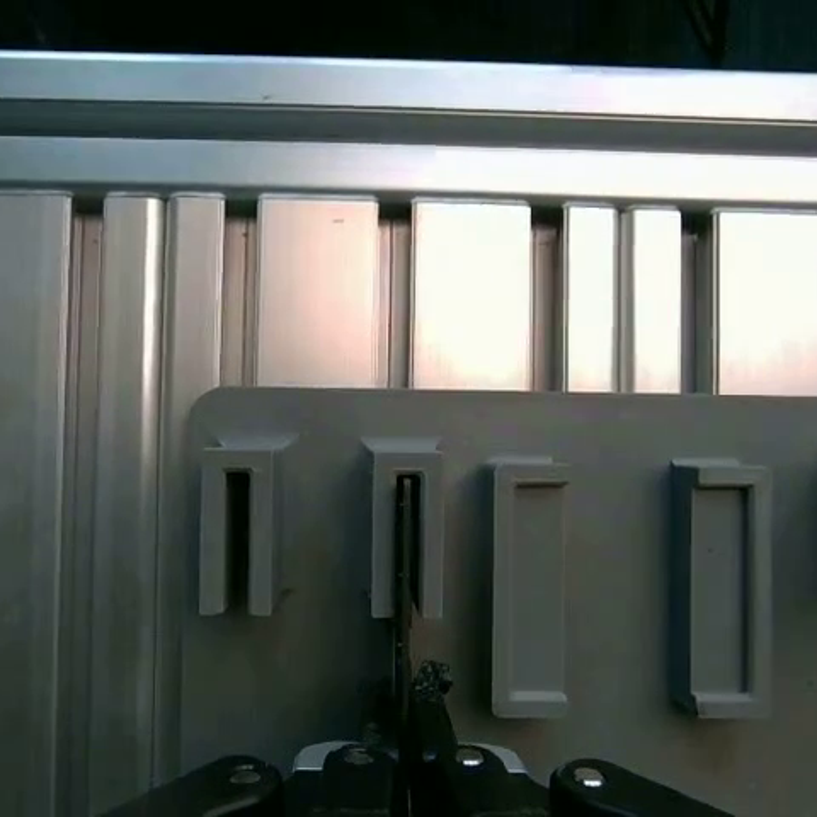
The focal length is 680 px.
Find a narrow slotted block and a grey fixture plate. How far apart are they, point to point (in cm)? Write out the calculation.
Narrow slotted block: pixel (719, 494), depth ~ 15.9 cm
Grey fixture plate: pixel (657, 628), depth ~ 16.6 cm
Offset in the image plane ~ 3.6 cm
Depth offset = 16.6 - 15.9 = 0.7 cm
Straight-line distance = sqrt(offset in the image plane**2 + depth offset**2) = sqrt(3.6**2 + 0.7**2) = 3.7 cm
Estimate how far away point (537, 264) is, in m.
0.178
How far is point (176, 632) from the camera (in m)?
0.169
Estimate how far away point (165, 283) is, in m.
0.173
